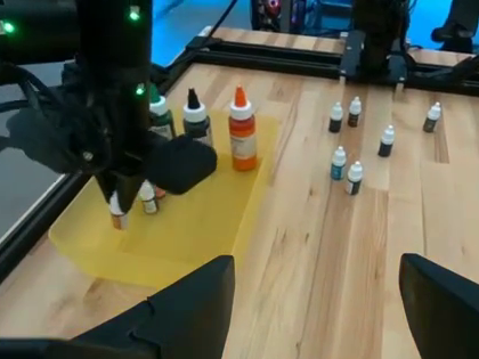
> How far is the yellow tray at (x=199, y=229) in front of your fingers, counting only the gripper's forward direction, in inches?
12.5 inches
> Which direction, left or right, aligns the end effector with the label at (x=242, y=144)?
Left
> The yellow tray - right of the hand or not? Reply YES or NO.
NO
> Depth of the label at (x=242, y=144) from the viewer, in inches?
19.3 inches
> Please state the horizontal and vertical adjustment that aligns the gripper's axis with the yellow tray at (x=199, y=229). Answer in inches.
Left: 4.6 inches, down: 4.8 inches
